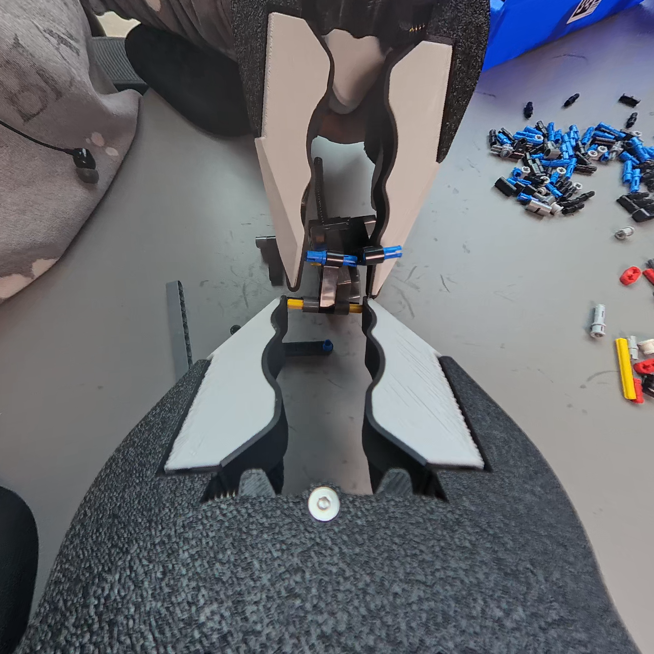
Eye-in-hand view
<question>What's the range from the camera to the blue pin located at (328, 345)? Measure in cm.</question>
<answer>approximately 16.6 centimeters</answer>
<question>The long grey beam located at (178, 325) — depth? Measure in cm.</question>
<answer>approximately 17.6 centimeters</answer>
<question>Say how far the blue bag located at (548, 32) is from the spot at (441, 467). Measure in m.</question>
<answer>approximately 0.441 meters</answer>
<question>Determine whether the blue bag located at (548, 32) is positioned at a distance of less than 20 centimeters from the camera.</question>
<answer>nope</answer>
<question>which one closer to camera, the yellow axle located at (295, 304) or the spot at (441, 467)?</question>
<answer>the spot at (441, 467)</answer>
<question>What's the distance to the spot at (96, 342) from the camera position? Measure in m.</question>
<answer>approximately 0.178 meters</answer>
